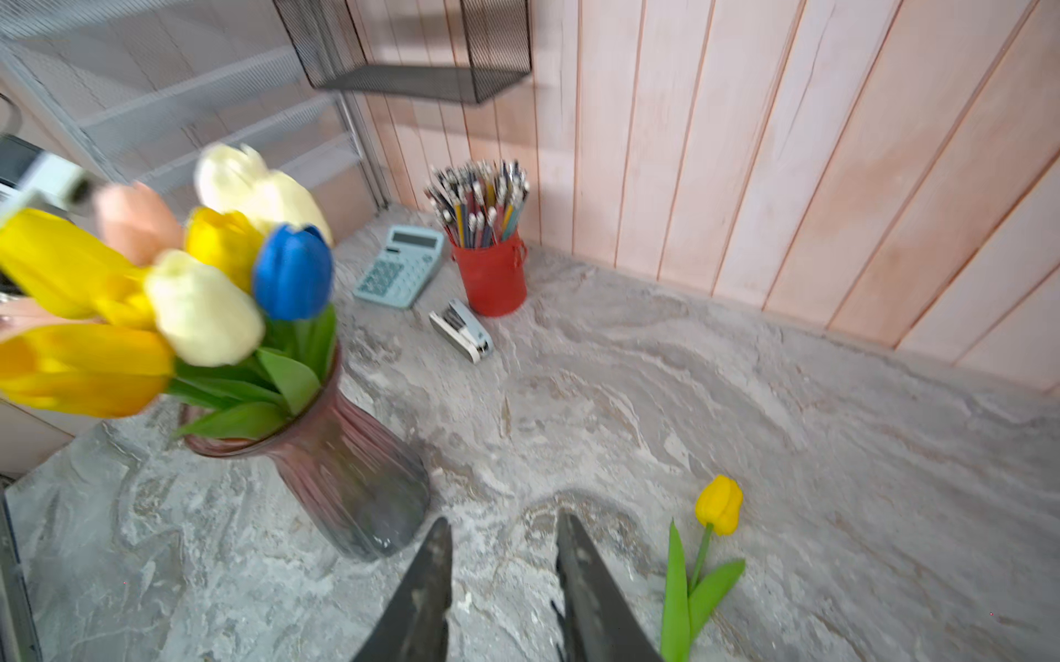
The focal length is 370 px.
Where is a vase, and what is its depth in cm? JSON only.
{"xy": [351, 472], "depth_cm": 28.1}
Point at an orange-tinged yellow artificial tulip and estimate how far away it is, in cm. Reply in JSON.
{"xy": [719, 502], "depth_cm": 31.7}
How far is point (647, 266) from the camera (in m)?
0.565
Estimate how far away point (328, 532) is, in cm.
31.2
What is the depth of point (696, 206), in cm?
47.2
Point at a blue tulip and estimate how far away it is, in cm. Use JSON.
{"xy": [292, 267], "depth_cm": 16.5}
